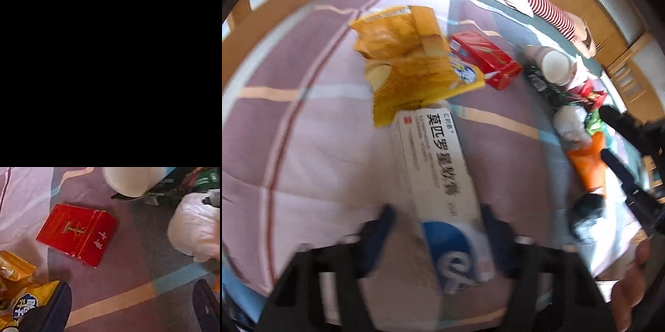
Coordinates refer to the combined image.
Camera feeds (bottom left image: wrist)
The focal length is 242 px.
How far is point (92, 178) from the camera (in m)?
0.322
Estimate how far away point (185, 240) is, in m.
0.179
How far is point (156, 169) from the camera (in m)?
0.206
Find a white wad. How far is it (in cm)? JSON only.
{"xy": [200, 227], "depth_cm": 16.9}
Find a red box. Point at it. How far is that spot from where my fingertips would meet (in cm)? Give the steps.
Where the fingertips would meet: pixel (136, 290), depth ≈ 12.9 cm
Red box: pixel (79, 234), depth ≈ 24.8 cm
Ahead = object depth − fingertip depth = 24.8 − 12.9 = 11.9 cm
Right of the fingertips ≈ -5.9 cm
Down from the fingertips ≈ -2.6 cm
Straight-line distance = √(ahead² + right² + down²) = √(11.9² + (-5.9)² + (-2.6)²) = 13.5 cm
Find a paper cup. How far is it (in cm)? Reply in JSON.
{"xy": [132, 167], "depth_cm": 20.8}
